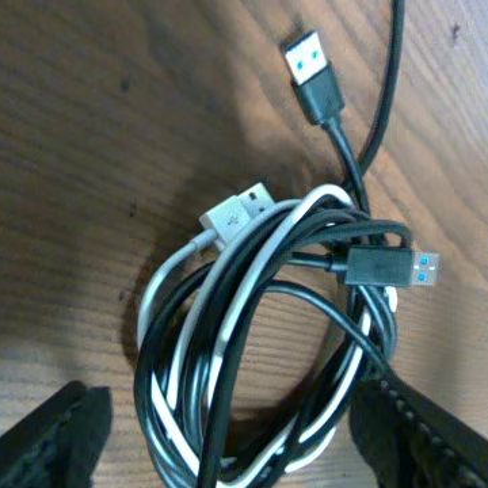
### Measure the black USB plug located at 316,87 for me, longest side. No need to be exact. Spell it out.
One inch.

### Tell me the distance from the viewpoint to the black USB plug located at 316,87. No need to be exact. Spell it out.
Six inches.

### Would a ruler show the black USB plug located at 316,87 as wider than 1 inch? (Y/N)
N.

